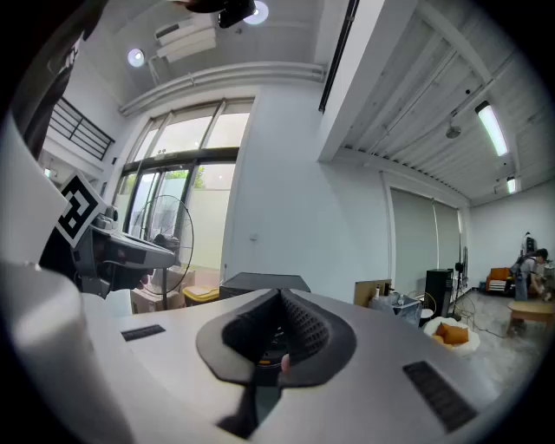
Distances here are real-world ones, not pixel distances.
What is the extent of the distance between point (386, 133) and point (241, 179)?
217.0cm

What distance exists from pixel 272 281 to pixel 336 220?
3.854 feet

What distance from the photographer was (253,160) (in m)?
1.845

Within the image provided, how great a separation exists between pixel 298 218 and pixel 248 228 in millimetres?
667

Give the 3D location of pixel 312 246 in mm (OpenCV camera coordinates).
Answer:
(395, 325, 1644)

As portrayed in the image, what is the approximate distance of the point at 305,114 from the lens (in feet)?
6.853

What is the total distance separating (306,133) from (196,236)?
8.317ft

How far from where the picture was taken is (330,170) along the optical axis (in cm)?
186.2

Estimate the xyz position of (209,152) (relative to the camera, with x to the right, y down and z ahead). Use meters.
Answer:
(-1.333, -1.276, 2.065)

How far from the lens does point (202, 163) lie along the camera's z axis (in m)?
2.144

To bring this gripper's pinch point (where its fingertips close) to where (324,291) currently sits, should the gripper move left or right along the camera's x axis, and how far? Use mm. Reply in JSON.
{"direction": "right", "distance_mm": 563}

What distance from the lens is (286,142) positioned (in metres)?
1.929

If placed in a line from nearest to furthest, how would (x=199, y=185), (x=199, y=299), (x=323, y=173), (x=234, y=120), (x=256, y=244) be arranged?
(x=199, y=299)
(x=256, y=244)
(x=323, y=173)
(x=199, y=185)
(x=234, y=120)

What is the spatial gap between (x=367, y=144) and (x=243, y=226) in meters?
2.251

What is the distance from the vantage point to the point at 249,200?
172.9 cm

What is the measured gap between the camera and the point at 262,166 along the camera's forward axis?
6.008 ft

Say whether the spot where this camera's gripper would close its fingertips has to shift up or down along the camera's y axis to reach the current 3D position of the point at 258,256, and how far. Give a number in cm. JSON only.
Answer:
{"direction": "down", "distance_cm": 38.4}

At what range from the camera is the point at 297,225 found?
1.689m

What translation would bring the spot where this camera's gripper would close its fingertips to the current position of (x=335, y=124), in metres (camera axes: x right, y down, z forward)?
(0.588, -1.114, 1.074)

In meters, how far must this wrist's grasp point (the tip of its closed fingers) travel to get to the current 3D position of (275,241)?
1.549

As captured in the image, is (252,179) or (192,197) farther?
(192,197)

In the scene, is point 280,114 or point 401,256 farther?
point 280,114

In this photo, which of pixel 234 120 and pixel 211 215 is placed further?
pixel 234 120

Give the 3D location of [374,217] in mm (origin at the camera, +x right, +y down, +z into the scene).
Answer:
(1404, -65, 1757)

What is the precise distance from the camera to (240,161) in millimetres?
1822

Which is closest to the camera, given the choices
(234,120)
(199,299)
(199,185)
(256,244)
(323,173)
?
(199,299)

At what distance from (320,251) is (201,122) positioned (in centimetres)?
358.6
